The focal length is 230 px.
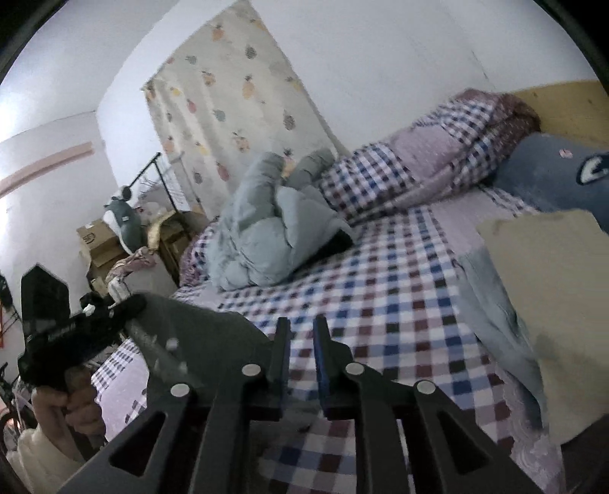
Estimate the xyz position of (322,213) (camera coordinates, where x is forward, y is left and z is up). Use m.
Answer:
(0.666, -0.065, 0.145)

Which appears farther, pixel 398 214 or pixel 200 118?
pixel 200 118

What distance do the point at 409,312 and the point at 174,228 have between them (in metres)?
1.688

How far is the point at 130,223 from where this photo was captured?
4.716ft

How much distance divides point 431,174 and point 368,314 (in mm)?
573

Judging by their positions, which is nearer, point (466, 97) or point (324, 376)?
point (324, 376)

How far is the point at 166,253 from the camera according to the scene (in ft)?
4.969

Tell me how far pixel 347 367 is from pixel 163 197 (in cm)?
204.3

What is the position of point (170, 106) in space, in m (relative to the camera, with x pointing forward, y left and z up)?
(1.292, 1.000, 1.214)

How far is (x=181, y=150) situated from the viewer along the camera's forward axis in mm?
1464

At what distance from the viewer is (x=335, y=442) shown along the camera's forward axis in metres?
0.210

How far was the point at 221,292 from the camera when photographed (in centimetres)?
84.9

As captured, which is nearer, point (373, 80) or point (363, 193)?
point (363, 193)

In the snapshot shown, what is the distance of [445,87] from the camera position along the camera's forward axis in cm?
78.3

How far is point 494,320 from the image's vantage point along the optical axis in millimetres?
237

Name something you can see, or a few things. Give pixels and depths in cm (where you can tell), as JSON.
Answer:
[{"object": "sheet", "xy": [381, 304], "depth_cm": 42.1}, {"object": "beige folded garment", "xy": [552, 285]}]

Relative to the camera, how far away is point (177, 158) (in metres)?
1.505

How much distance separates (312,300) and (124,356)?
29.26 inches
